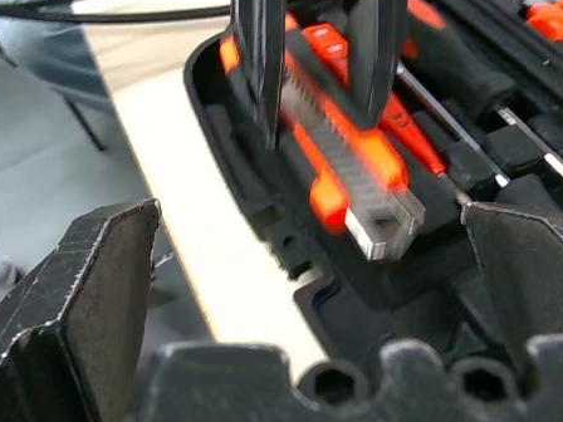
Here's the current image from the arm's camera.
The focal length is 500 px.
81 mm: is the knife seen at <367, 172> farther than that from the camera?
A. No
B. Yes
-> B. Yes
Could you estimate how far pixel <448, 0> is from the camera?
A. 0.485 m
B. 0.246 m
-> B. 0.246 m
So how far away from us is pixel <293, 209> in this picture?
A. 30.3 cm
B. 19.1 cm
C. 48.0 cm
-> B. 19.1 cm
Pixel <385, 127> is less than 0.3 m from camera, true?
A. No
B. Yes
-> B. Yes
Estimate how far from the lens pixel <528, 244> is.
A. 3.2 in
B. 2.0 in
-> A. 3.2 in
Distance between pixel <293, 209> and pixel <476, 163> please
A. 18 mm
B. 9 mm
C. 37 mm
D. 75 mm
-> D. 75 mm
